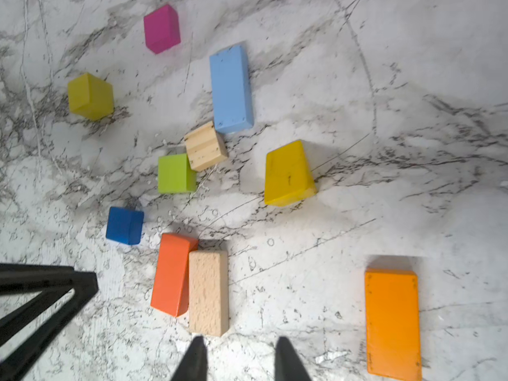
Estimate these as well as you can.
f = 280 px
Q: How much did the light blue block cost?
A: The photo doesn't show what it cost.
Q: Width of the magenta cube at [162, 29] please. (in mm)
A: 34mm
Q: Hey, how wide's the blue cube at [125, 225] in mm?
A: 33mm
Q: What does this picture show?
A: It shows an assortment of coloured and plain blocks spread out on a marble-look surface, with parts of a dark gripper at the edges.
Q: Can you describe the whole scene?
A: Colourful blocks of various shapes are scattered over a white marble-patterned surface with grey veins. Dark gripper parts reach in from the left and bottom edges of the view.
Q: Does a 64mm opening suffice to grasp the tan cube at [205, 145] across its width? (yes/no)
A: yes
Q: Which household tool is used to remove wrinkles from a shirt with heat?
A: A clothes iron
